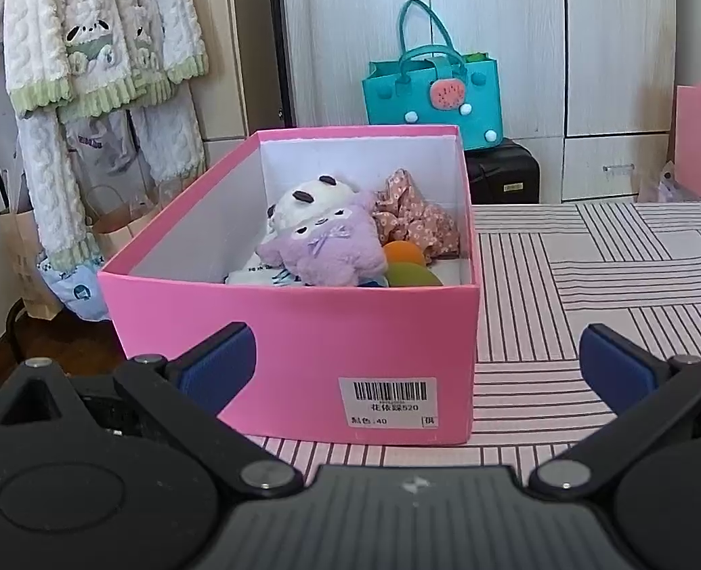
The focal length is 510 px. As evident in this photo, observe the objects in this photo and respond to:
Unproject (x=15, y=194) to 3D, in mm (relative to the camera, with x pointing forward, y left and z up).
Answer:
(1241, 1003, 219)

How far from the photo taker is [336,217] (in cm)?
37.4

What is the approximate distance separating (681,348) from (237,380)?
0.321 metres

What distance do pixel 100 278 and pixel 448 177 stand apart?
334mm

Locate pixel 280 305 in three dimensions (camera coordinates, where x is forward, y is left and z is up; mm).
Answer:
(235, 33, -10)

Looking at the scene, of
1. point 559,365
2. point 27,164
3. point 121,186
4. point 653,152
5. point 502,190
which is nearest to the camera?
point 559,365

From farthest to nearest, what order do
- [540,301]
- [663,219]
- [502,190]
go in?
[502,190]
[663,219]
[540,301]

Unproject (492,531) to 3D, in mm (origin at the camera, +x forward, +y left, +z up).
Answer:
(53, -16, -30)

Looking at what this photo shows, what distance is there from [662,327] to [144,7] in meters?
1.202

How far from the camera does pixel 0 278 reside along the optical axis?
1304mm

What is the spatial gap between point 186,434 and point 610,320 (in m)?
0.355

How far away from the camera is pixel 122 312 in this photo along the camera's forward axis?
0.851 ft

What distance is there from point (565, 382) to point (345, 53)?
1047mm

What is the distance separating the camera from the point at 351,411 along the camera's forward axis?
267 millimetres

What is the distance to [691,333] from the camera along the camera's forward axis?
0.320m

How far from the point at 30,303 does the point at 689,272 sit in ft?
5.244

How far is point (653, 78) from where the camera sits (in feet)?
3.653

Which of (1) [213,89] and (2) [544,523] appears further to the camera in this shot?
(1) [213,89]

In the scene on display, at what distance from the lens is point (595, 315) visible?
1.186 feet

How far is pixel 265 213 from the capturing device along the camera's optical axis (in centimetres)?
51.7

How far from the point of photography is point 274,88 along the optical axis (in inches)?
56.86

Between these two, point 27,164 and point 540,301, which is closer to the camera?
point 540,301

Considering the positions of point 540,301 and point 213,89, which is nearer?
point 540,301
